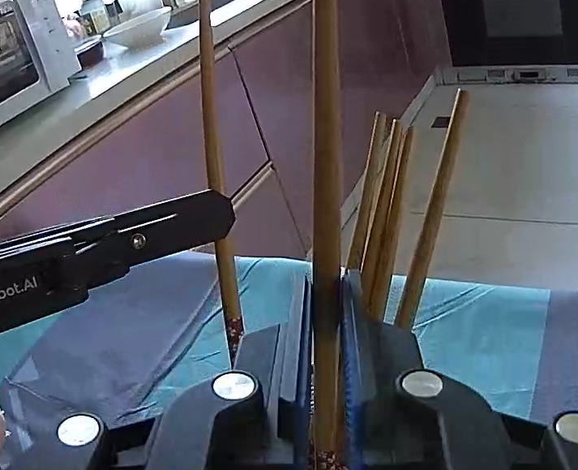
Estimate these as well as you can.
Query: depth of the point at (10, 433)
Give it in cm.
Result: 34.6 cm, roughly.
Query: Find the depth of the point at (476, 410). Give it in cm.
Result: That's 7.4 cm.
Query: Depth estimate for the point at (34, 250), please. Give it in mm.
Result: The camera is 112 mm from the point at (34, 250).
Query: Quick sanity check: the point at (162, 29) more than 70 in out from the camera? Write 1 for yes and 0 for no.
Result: 0
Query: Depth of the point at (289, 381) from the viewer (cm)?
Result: Roughly 8.9 cm.
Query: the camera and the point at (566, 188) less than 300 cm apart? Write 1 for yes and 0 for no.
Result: 1
